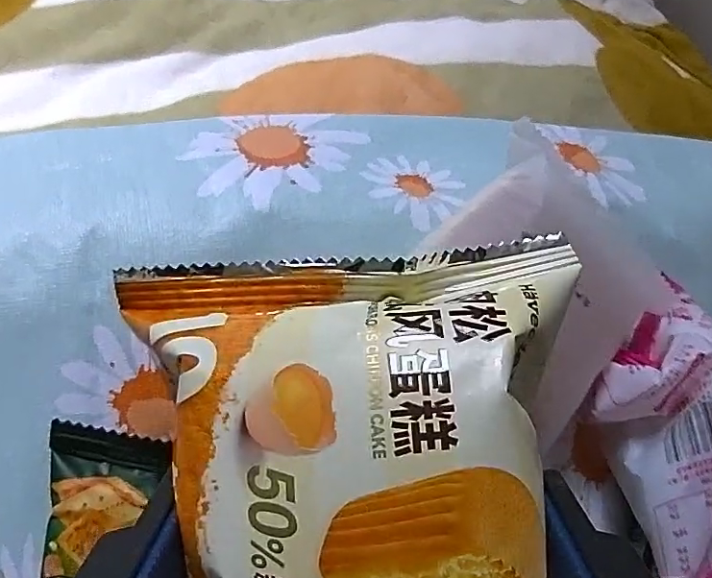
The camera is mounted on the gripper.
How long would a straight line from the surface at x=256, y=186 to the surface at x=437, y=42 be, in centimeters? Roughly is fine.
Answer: 32 centimeters
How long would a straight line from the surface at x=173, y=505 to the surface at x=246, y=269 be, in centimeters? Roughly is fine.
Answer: 5 centimeters
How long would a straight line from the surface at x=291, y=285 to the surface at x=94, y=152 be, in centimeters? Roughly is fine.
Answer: 11 centimeters
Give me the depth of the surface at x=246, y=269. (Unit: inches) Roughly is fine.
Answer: 4 inches
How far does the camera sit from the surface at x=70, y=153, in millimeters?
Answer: 178 millimeters
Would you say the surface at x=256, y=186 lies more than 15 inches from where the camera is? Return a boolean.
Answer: False
